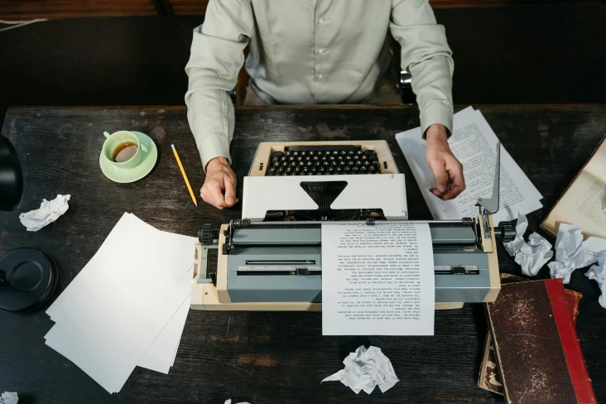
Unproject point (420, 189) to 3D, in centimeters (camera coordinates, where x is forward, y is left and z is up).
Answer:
(140, -38, 4)

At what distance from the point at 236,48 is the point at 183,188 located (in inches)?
19.8

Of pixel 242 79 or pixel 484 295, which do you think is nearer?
pixel 484 295

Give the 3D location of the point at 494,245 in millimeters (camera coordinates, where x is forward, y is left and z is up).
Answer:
(1026, -456, -104)

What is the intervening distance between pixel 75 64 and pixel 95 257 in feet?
6.72

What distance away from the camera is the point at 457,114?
1.50 m

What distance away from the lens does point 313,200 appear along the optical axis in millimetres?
1129

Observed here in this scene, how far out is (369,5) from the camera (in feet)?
4.77

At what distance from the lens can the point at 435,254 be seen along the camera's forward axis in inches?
40.2

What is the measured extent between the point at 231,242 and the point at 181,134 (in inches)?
23.7

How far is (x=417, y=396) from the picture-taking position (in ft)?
3.74

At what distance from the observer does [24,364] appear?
1197 millimetres

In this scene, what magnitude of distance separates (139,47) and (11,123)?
1.53 m

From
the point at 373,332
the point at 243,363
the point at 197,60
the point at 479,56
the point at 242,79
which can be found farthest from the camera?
the point at 479,56

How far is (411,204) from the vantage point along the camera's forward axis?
4.51 feet

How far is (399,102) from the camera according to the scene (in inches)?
70.3

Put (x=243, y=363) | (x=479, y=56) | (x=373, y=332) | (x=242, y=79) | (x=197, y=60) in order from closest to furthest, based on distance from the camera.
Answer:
(x=373, y=332) → (x=243, y=363) → (x=197, y=60) → (x=242, y=79) → (x=479, y=56)

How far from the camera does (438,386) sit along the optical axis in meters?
1.15

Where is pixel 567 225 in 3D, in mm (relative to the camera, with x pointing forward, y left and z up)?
(1278, -784, -70)

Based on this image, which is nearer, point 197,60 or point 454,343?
point 454,343

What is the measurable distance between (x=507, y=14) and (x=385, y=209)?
2.47 m

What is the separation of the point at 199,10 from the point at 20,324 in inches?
92.2

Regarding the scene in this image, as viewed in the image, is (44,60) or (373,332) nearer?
(373,332)
